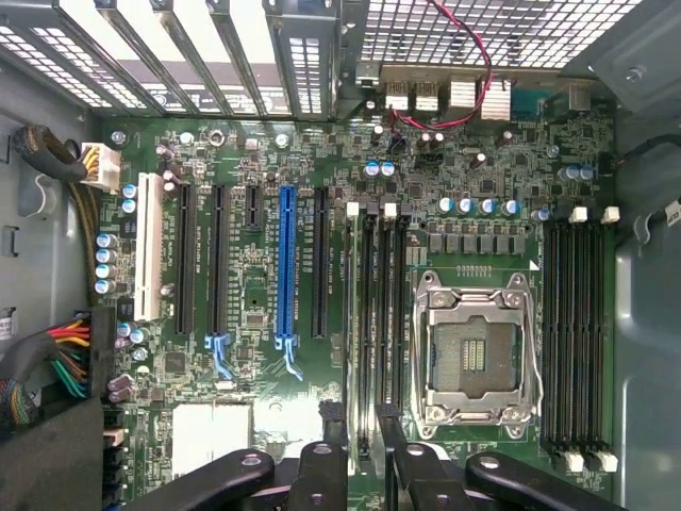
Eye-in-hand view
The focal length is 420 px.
Give me the depth of pixel (186, 413). Report lengths in cm. No need to be exact. Digits only.
Answer:
25
Which one is closer to the lens, pixel (31, 97) or the green main board at pixel (267, 160), in this image?
Answer:
pixel (31, 97)
Give a pixel on the empty chip socket, and its distance along the optical axis in cm.
Answer:
(468, 363), 26 centimeters
